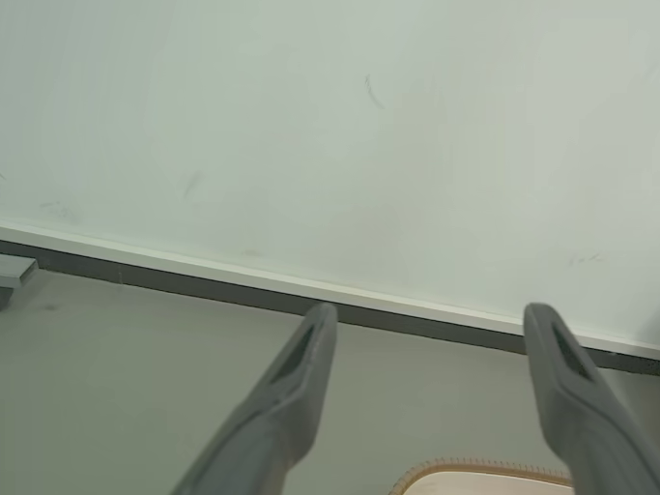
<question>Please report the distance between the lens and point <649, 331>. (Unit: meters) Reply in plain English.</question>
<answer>In camera coordinates, point <649, 331> has a depth of 0.72 meters.</answer>
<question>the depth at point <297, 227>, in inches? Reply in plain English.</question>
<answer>The camera sees point <297, 227> at a depth of 28 inches.</answer>
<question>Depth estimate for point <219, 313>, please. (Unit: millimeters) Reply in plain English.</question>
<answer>Looking through the camera, point <219, 313> is about 759 millimeters away.</answer>
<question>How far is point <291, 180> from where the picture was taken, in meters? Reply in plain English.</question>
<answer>The distance between the lens and point <291, 180> is 0.67 meters.</answer>
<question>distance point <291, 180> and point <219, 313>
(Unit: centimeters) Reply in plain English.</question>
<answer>The Euclidean distance from point <291, 180> to point <219, 313> measures 24 centimeters.</answer>
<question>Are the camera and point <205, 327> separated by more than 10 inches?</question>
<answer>yes</answer>
